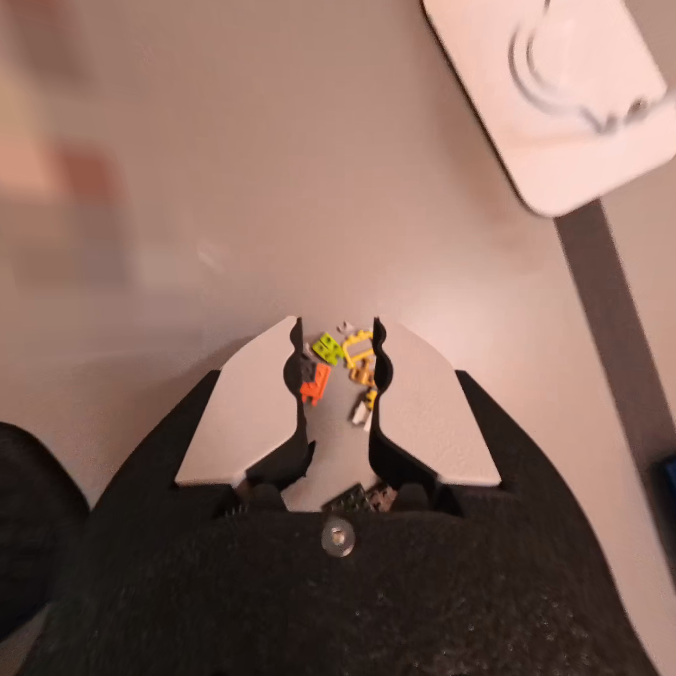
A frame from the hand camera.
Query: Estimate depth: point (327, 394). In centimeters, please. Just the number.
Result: 20.9
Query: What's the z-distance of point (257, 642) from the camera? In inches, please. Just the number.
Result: 1.5
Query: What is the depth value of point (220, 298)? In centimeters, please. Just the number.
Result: 20.6
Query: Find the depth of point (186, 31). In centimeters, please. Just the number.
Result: 21.3
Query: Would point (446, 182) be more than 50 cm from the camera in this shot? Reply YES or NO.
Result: NO
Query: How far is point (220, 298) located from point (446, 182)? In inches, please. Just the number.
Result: 7.8
